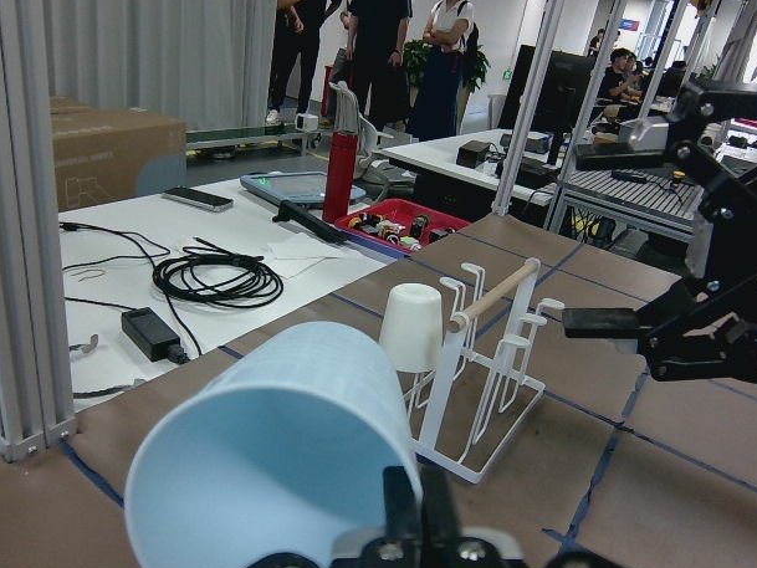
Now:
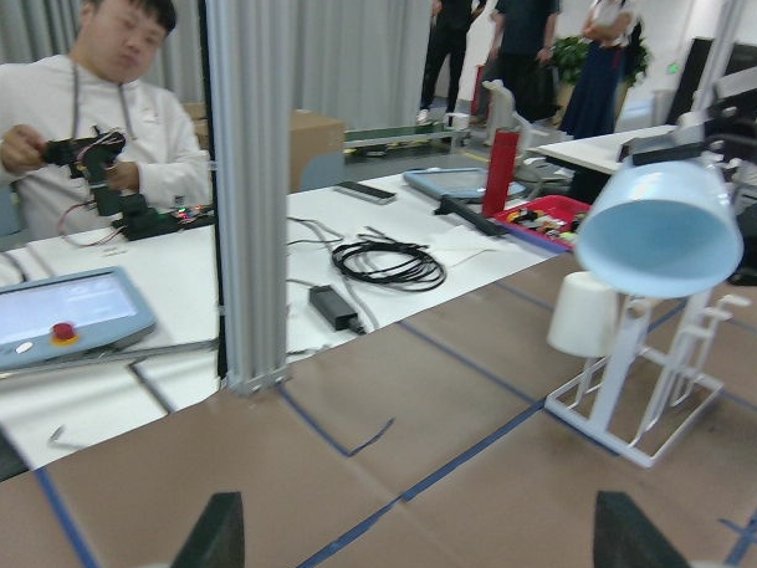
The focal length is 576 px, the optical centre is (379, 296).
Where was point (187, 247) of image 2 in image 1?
out of view
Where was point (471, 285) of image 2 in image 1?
[308, 297]
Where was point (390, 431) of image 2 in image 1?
hidden
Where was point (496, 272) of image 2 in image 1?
[335, 282]
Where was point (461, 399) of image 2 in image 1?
hidden
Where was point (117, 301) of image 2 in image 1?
out of view
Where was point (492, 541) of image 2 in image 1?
out of view
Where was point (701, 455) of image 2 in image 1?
[526, 462]
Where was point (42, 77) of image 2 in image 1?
out of view
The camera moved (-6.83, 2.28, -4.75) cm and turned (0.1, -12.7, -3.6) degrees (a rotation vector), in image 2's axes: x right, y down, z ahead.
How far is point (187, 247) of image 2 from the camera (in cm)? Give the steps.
In image 1: out of view, so can't triangulate
Depth by eye ~ 108.7 cm
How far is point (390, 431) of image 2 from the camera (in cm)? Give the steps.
In image 1: hidden, so can't triangulate
Depth by eye ~ 61.2 cm
